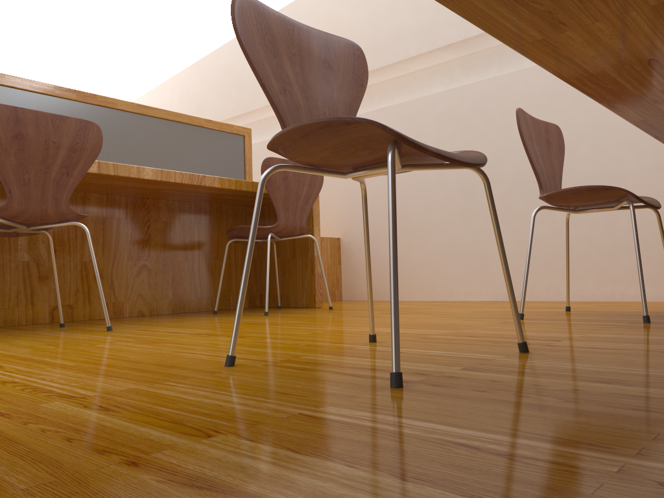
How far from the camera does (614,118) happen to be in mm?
2695

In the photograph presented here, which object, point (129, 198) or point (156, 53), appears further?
point (156, 53)

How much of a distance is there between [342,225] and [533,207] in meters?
1.30

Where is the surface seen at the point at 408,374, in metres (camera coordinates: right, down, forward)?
(0.12, 0.19, 0.87)

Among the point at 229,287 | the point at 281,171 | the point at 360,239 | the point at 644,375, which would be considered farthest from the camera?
the point at 360,239

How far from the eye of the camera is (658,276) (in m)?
2.56

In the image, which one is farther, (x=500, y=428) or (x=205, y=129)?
(x=205, y=129)

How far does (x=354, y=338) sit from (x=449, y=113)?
2.22 m

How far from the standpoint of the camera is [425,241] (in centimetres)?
338

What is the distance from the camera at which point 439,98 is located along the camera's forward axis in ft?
10.9

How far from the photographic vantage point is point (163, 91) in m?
5.32

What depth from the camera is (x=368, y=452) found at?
49 centimetres

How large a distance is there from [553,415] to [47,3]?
6.88 meters

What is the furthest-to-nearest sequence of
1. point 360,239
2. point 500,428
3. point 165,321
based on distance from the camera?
point 360,239 → point 165,321 → point 500,428

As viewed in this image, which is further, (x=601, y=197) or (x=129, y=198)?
(x=129, y=198)

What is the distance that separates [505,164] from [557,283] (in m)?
0.68

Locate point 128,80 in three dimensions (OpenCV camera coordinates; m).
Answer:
(-2.13, -1.76, 6.00)

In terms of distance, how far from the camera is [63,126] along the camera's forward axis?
1.80m

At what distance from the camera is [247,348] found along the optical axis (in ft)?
4.18

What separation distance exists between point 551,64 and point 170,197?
200 cm

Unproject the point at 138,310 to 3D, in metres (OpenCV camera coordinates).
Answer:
(-0.90, 0.29, 2.68)

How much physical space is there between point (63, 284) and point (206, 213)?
2.67ft

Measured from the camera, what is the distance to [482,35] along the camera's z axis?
10.5 feet
